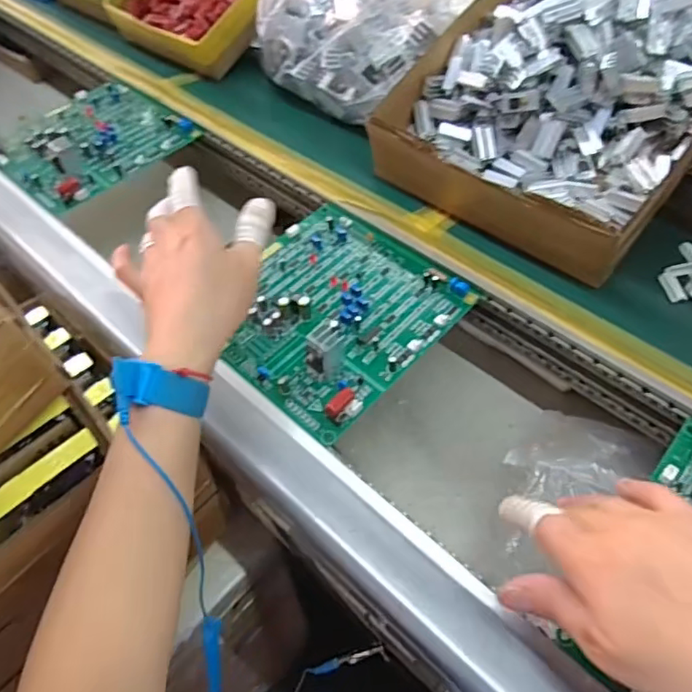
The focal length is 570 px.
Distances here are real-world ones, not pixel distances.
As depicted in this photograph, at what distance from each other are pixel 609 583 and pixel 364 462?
0.270 meters

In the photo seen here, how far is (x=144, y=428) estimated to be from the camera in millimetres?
302

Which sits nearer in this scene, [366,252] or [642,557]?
[642,557]

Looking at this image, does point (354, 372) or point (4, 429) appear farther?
point (354, 372)

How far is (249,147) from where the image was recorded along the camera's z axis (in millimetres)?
598

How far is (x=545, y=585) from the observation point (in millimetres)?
274

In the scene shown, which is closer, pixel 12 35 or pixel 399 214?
pixel 399 214

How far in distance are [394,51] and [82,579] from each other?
52.2cm

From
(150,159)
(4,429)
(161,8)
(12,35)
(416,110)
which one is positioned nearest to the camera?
(4,429)

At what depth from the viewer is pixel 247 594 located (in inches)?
23.79

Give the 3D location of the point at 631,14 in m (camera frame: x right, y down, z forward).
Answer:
(0.239, -0.278, 0.469)

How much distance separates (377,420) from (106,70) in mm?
565

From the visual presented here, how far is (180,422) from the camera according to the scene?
1.053 ft

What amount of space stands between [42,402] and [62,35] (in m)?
0.658

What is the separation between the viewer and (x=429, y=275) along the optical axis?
473mm

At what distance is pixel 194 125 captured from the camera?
0.633 meters

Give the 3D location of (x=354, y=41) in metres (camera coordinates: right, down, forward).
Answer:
(0.008, -0.304, 0.559)

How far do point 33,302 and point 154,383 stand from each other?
0.268 m

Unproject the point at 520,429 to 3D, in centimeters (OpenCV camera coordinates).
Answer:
(15.6, 7.5, 51.5)

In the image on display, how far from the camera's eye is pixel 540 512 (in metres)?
0.296

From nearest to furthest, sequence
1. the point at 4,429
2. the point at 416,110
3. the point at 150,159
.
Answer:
the point at 4,429
the point at 416,110
the point at 150,159

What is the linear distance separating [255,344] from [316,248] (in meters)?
0.116

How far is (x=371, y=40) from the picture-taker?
0.552 metres
